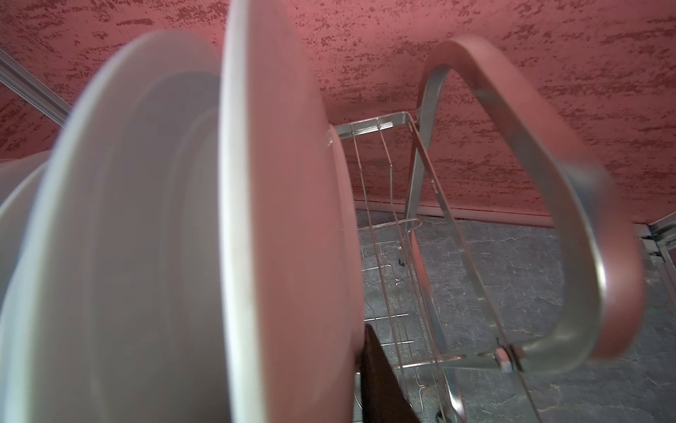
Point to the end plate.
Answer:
(285,220)

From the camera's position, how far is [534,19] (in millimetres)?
236

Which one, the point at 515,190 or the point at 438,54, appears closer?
the point at 438,54

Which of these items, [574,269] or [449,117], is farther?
[449,117]

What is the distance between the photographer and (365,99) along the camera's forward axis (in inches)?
13.67

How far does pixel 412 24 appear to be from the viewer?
259 millimetres

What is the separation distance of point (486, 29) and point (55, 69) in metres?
0.71

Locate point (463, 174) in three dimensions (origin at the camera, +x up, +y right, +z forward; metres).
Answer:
(0.056, 0.238, 0.434)

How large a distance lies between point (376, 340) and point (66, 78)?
700mm

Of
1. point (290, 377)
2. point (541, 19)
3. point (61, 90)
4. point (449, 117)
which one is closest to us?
point (290, 377)

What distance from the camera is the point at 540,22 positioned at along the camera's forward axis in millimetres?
236

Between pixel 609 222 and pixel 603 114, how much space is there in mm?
375

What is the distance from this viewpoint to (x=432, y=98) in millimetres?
169

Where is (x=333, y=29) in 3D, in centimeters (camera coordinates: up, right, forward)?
(19.5, 0.1, 27.8)

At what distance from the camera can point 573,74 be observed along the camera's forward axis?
270 millimetres

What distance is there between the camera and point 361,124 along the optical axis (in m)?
0.22

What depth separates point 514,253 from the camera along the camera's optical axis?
0.45m

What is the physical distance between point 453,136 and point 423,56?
13.4cm
